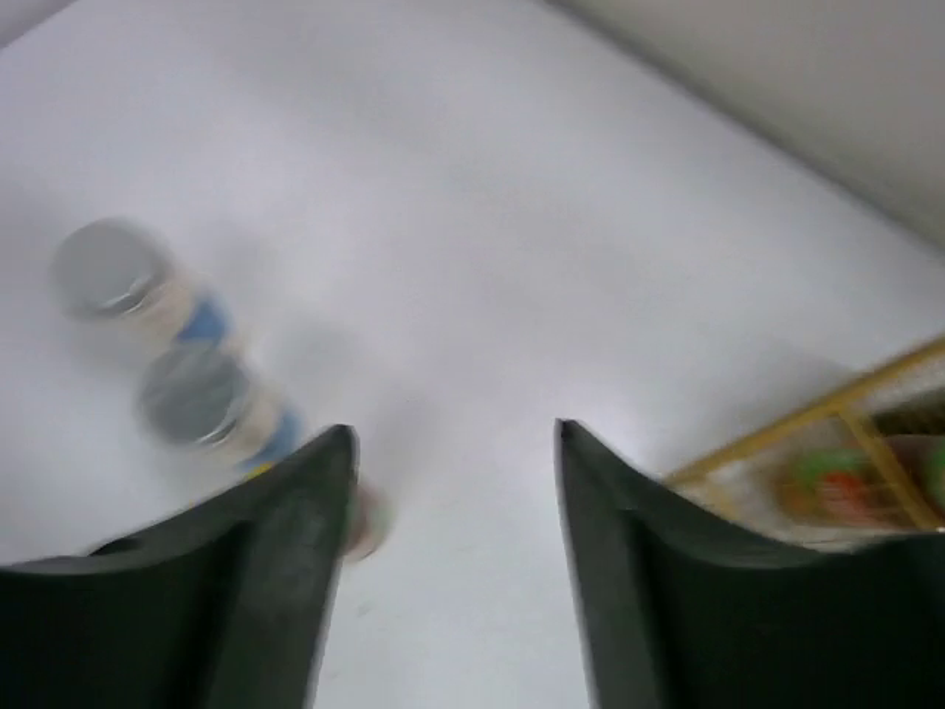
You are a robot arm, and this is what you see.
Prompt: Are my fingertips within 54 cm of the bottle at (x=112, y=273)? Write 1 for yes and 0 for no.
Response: 1

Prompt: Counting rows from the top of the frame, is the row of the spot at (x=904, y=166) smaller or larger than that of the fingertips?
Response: smaller

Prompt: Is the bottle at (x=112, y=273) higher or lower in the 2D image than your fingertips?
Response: higher

